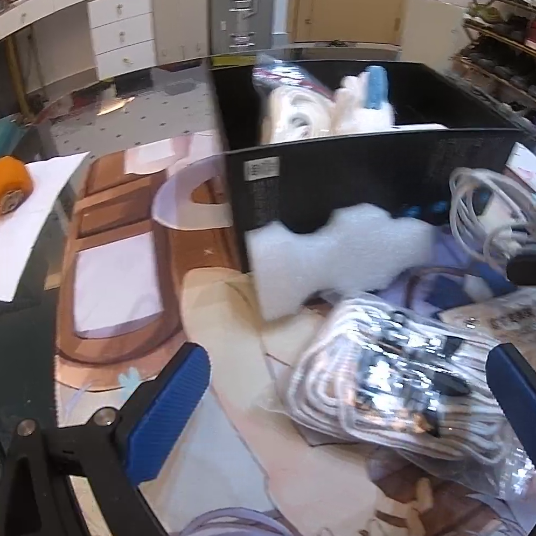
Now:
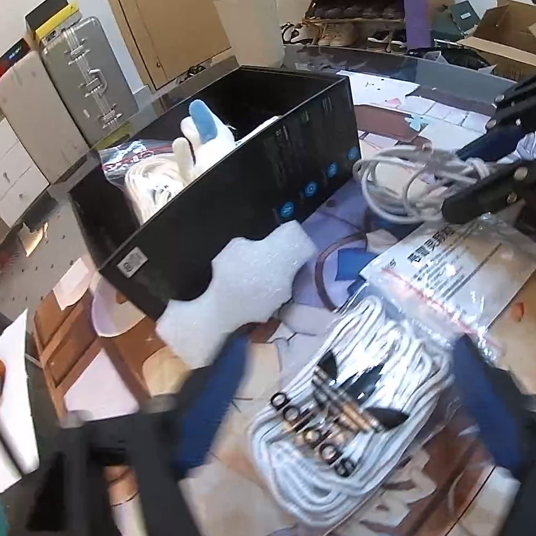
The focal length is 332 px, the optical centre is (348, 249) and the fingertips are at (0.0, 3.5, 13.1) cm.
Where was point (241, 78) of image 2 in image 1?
[413, 72]
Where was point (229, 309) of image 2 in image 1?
[335, 265]
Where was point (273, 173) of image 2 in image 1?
[426, 172]
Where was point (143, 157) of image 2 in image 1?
[299, 85]
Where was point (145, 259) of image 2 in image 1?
[275, 174]
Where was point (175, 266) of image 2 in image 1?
[290, 197]
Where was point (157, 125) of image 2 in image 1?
[323, 66]
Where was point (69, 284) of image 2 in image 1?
[147, 155]
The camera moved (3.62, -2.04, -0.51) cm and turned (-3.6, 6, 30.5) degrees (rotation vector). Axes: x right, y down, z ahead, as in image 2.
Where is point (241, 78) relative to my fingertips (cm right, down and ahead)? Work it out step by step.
Same point in image 1: (413, 72)
Lens distortion: too large to triangulate
Depth by eye ≈ 23.2 cm
Right of the camera ≈ -8.7 cm
Down from the camera ≈ -13.8 cm
From the fingertips = (right, down, depth) - fingertips = (-8.7, -13.8, 23.2) - (0.0, 3.5, 13.1) = (-8.7, -17.3, 10.1) cm
Would the fingertips close on that exact spot? no
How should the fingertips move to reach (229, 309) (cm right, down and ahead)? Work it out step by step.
Same point in image 1: (335, 265)
Lens distortion: too large to triangulate
Depth by eye ≈ 14.9 cm
Right of the camera ≈ -5.7 cm
Down from the camera ≈ 2.9 cm
From the fingertips = (right, down, depth) - fingertips = (-5.7, 2.9, 14.9) - (0.0, 3.5, 13.1) = (-5.7, -0.6, 1.8) cm
Would the fingertips close on that exact spot? no
